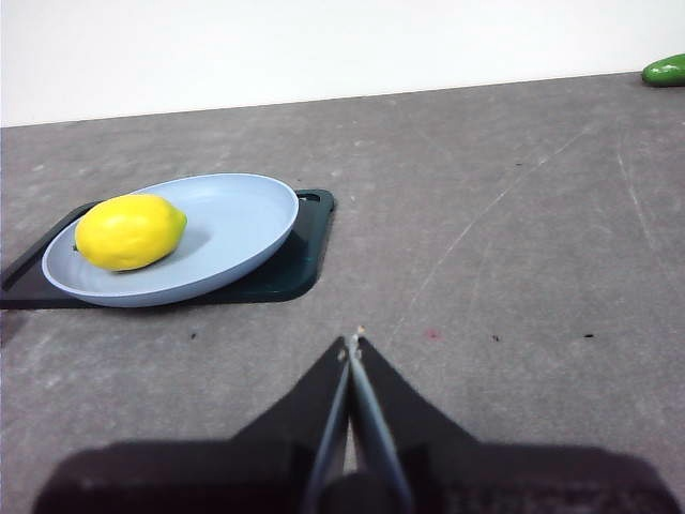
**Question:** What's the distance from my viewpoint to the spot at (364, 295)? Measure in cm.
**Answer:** It's 34.2 centimeters away.

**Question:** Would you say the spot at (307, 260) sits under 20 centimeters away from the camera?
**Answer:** nope

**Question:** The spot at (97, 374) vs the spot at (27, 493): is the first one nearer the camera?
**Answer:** nope

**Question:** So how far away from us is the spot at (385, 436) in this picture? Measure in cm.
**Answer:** Approximately 8.2 centimeters.

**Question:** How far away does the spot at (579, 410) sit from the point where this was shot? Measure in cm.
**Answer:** That's 24.4 centimeters.

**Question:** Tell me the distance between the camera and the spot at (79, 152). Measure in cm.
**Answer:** About 68.0 centimeters.

